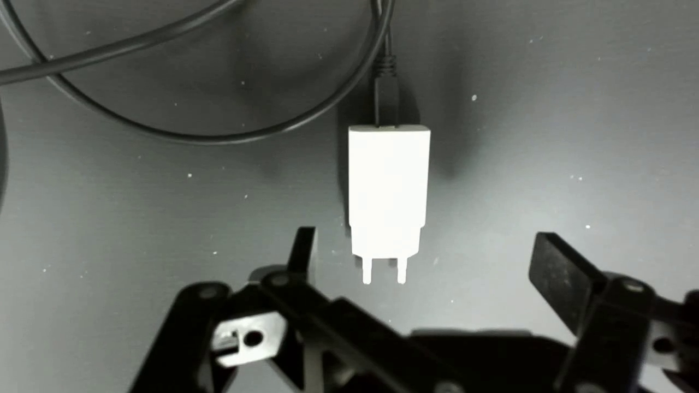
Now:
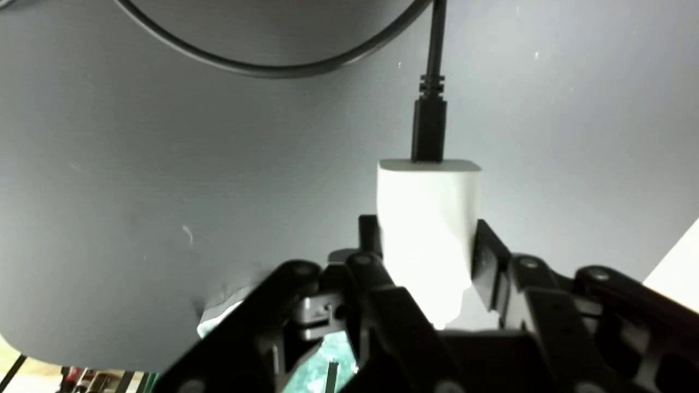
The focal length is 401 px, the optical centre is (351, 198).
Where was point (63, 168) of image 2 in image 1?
out of view
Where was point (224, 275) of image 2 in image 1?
out of view
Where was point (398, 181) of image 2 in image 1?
moved
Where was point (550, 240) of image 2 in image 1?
out of view
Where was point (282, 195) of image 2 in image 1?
out of view
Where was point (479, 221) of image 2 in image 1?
moved
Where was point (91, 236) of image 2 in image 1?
out of view
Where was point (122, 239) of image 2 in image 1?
out of view
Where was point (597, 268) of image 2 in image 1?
on the gripper
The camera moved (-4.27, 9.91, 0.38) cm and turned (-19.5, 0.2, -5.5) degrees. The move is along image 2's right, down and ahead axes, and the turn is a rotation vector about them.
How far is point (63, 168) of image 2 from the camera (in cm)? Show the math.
Match in image 1: out of view, so can't triangulate
Depth by eye ~ 33.0 cm
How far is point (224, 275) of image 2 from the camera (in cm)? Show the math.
Match in image 1: out of view, so can't triangulate
Depth by eye ~ 40.8 cm
